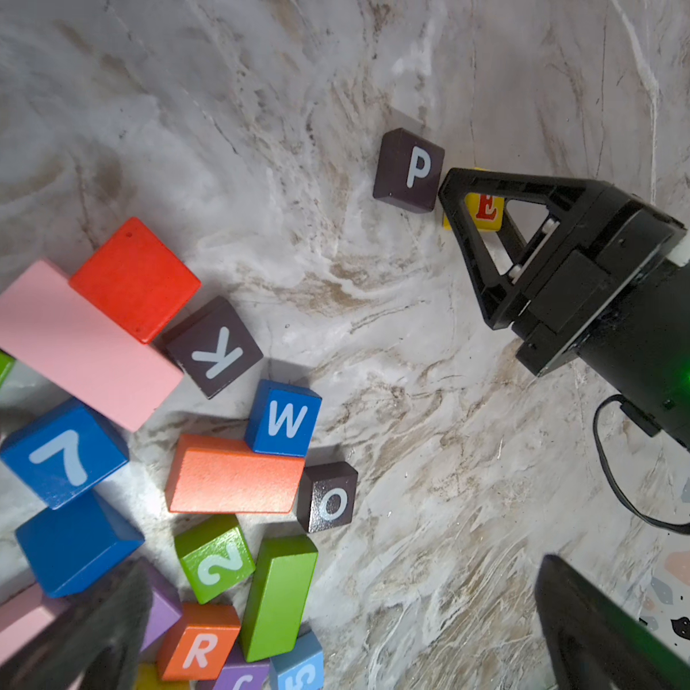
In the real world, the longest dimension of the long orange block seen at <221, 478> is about 0.060 meters.
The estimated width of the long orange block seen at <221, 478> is 0.032 meters.
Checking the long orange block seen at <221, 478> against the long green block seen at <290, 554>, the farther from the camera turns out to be the long green block.
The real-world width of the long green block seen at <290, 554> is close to 0.032 meters.
